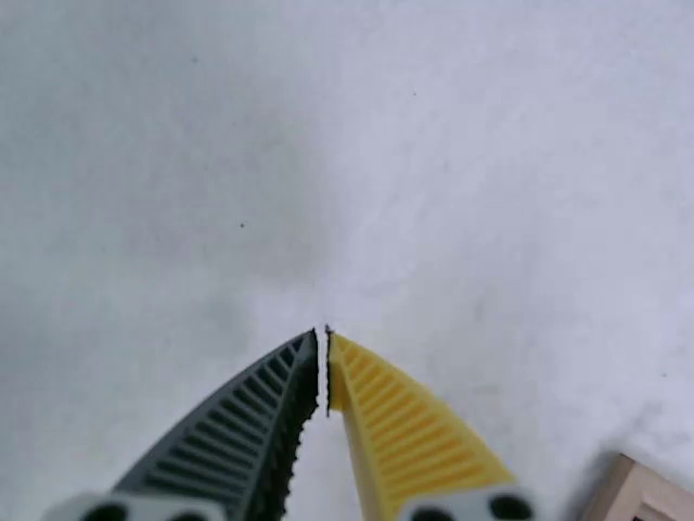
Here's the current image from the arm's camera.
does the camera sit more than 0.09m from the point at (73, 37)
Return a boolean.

true

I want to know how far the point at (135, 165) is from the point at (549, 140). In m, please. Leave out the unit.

0.122

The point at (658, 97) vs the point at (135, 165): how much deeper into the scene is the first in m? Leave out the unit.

0.024

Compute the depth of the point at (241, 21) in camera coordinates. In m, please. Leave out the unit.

0.137

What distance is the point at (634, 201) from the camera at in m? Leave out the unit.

0.158

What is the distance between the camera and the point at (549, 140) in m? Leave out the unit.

0.153

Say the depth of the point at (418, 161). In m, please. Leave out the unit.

0.146

